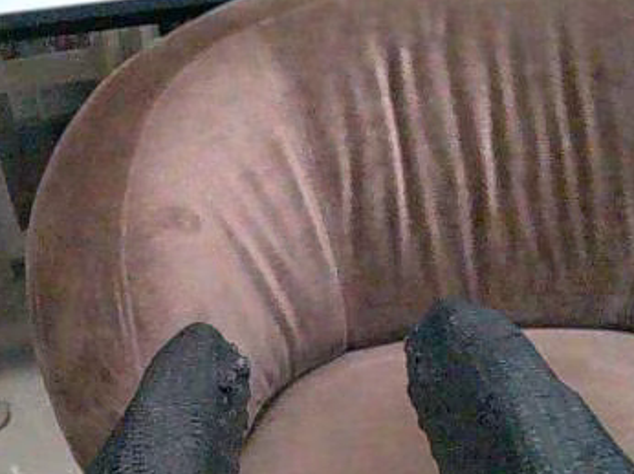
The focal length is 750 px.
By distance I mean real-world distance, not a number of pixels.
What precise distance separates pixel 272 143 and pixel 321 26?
0.460 ft

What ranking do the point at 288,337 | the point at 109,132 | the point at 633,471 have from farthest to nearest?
the point at 288,337 > the point at 109,132 > the point at 633,471

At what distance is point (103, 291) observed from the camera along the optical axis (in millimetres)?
552

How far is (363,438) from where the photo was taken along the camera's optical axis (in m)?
0.67

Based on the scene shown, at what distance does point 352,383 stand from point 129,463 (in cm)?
69.6

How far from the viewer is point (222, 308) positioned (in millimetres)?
635

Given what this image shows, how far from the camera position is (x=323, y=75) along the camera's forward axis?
2.482 ft

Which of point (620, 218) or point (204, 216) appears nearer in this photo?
point (204, 216)

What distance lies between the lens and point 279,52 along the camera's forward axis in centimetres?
74.9

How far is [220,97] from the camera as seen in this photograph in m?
0.70

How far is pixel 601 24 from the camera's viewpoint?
790 mm

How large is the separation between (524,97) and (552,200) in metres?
0.11

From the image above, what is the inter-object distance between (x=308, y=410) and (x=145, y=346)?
22.2cm

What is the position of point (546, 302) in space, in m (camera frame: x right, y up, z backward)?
(0.248, -0.072, -0.820)

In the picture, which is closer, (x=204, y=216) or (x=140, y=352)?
(x=140, y=352)

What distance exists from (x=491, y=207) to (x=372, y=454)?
294 millimetres

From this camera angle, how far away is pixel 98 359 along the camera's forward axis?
21.37 inches

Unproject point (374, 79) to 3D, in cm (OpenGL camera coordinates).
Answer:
(5.6, 15.6, -77.0)

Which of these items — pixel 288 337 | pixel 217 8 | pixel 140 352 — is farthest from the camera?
pixel 217 8

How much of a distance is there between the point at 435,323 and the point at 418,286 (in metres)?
0.70

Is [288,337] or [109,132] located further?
[288,337]

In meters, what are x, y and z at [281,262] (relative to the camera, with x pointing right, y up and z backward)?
(-0.034, -0.025, -0.711)

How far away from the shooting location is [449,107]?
781 millimetres
